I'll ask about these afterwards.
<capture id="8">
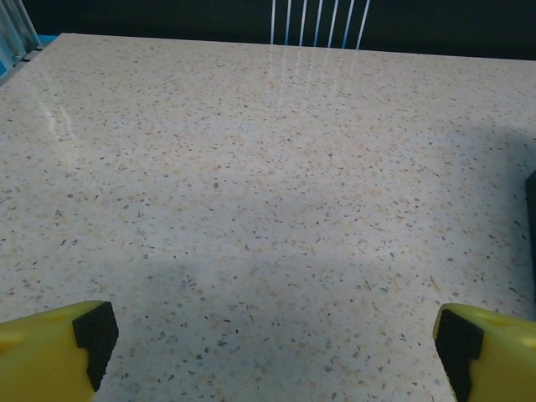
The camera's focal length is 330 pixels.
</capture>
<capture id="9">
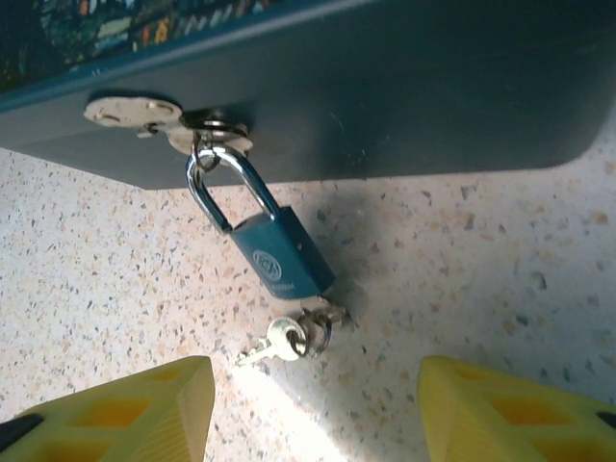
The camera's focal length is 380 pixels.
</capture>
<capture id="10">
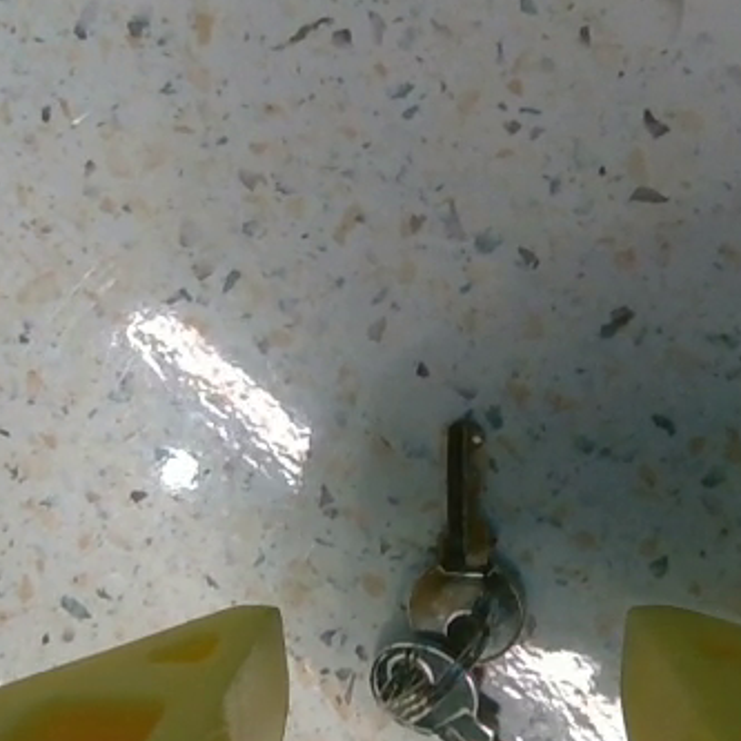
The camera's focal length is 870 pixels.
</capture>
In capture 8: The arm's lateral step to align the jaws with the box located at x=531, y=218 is 180 millimeters to the right.
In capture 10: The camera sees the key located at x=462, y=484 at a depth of 103 millimeters.
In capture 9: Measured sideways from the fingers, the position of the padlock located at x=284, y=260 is 8 millimeters to the left.
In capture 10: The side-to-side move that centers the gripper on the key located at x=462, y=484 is 1 millimeter to the right.
